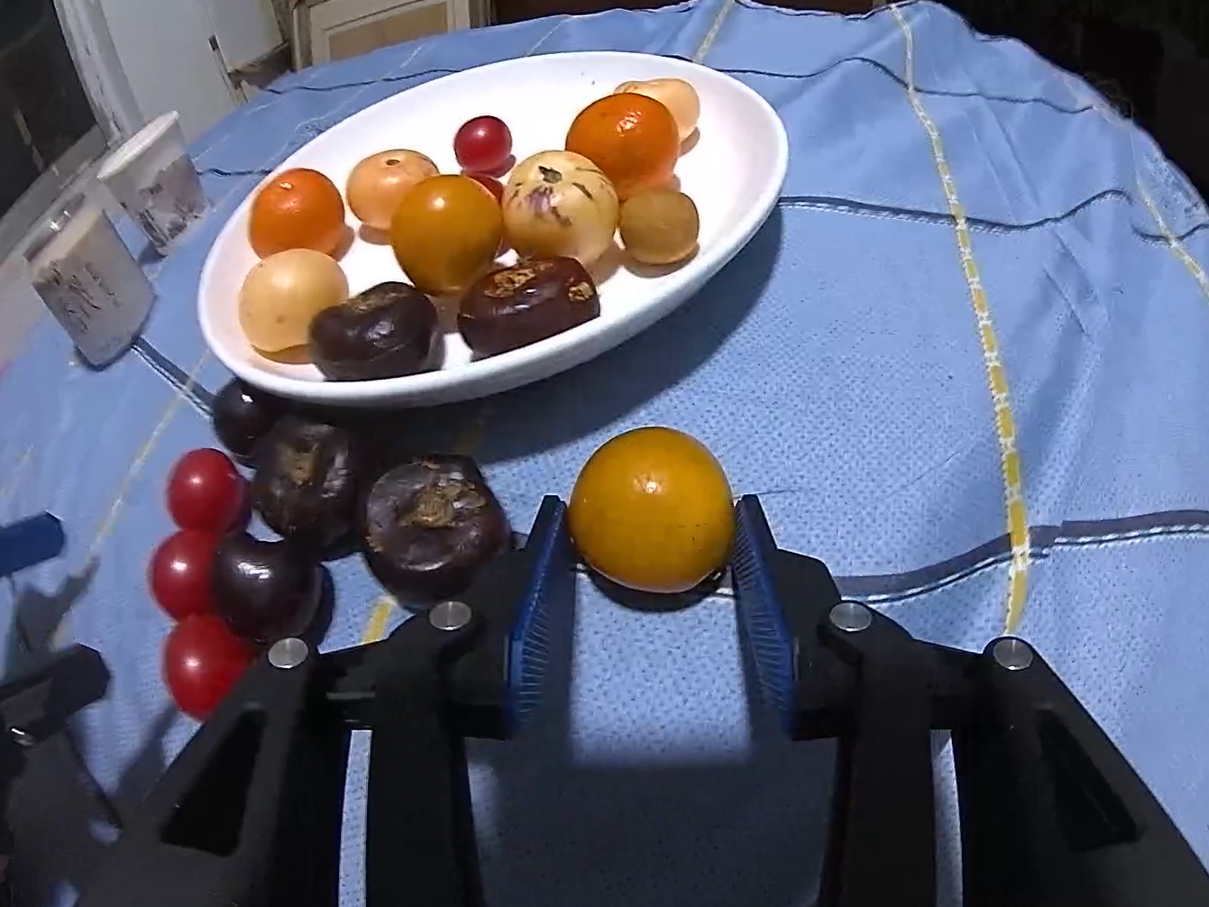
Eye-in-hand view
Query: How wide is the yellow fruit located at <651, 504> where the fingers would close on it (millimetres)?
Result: 35 millimetres.
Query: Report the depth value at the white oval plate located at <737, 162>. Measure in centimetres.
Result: 21.2 centimetres.
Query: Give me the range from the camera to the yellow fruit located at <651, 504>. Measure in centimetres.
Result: 10.7 centimetres.
